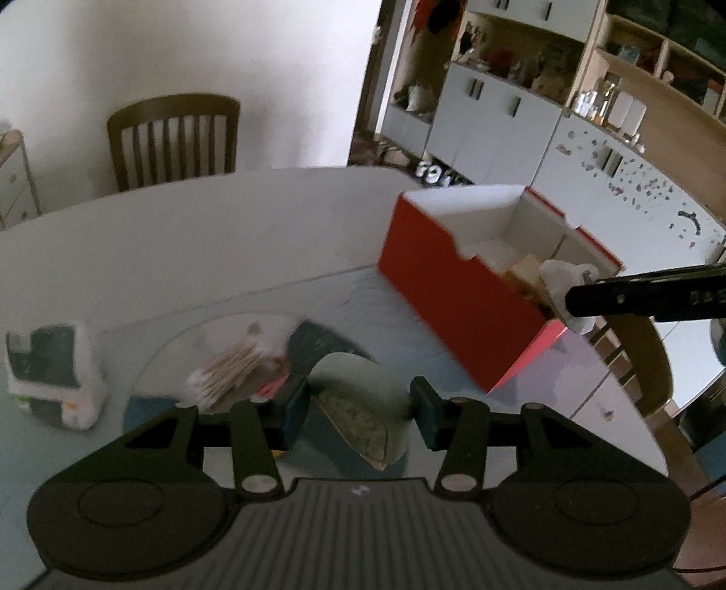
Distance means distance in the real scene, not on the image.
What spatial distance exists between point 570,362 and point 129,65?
1.314 m

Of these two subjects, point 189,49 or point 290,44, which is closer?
point 189,49

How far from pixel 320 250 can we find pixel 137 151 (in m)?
0.921

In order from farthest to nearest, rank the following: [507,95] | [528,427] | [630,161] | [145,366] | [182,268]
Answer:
1. [507,95]
2. [630,161]
3. [182,268]
4. [145,366]
5. [528,427]

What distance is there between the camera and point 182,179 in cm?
102.2

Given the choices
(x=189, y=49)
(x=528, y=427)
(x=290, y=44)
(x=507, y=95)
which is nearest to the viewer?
(x=528, y=427)

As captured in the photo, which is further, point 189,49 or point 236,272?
point 189,49

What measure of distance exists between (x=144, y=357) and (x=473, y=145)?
238.4 cm

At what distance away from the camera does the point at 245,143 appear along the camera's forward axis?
3.612 feet

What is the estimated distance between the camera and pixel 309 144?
123.6 centimetres

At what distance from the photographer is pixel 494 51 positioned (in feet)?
6.285

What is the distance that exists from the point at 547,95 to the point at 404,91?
4.508 ft

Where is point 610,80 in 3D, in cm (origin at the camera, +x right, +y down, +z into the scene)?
(153.1, -135.7, 129.3)

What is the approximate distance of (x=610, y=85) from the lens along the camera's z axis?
1304mm

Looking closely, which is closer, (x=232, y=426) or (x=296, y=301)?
(x=232, y=426)

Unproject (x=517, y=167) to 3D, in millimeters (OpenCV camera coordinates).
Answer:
(1008, -859, 1865)

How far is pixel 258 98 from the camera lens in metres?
0.997

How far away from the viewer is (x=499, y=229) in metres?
0.529

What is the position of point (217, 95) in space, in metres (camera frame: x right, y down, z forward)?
(-0.446, -0.651, 0.859)

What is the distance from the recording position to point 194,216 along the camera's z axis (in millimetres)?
433

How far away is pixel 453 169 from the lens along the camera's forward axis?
94.70 inches

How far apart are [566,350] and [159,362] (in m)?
0.478

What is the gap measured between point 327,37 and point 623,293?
3.992ft
